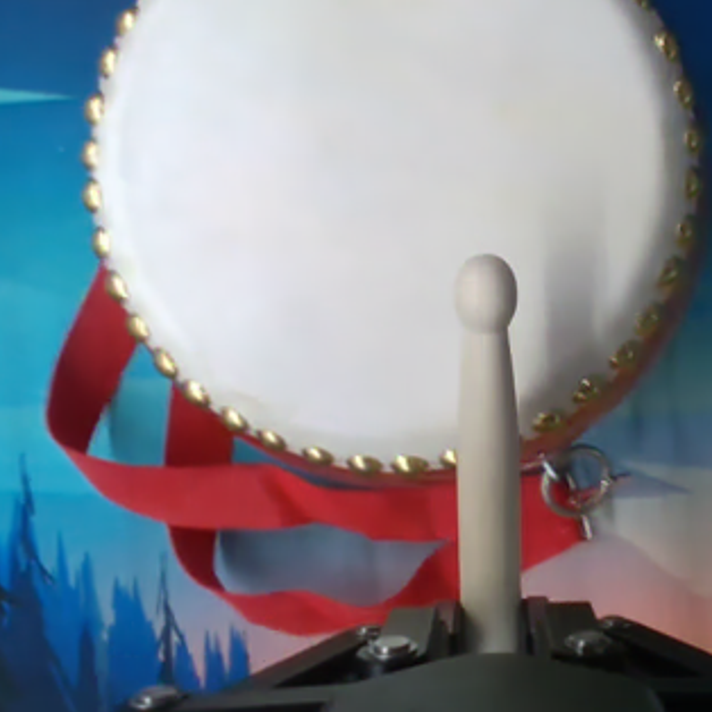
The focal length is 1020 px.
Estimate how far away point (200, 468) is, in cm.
36.2
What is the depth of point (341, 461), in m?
0.274
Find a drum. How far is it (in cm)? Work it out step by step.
Location: (388, 107)
Edges: (91, 209), (697, 209)
Apparent size = 697 - 91 = 606 px
True size ≈ 16.3 cm
Depth = focal length × true size / apparent size = 1020 × 16.3 / 606 = 27.4 cm
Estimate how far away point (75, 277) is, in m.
0.392
